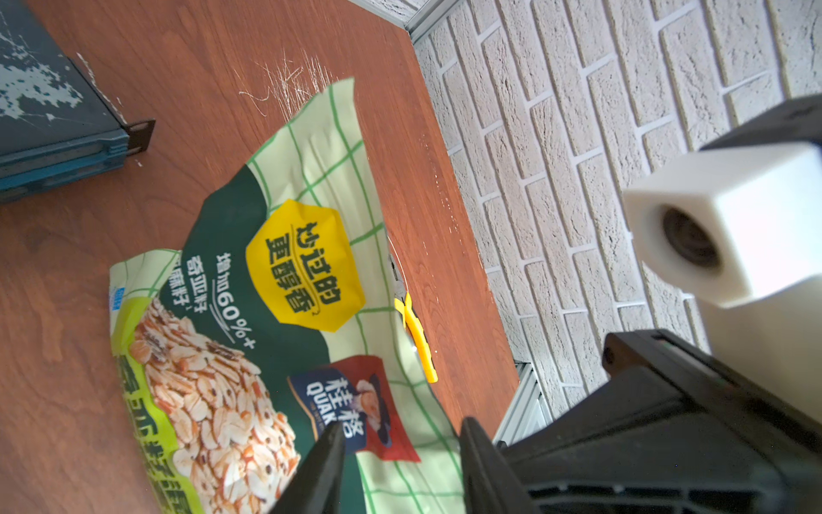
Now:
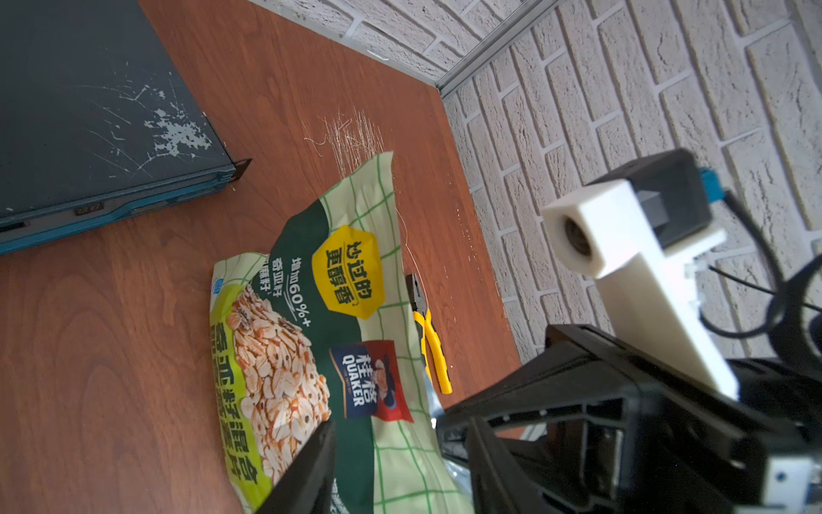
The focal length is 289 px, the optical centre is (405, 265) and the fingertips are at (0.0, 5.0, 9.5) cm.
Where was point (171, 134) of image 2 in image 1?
[6, 83]
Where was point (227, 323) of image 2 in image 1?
[132, 355]
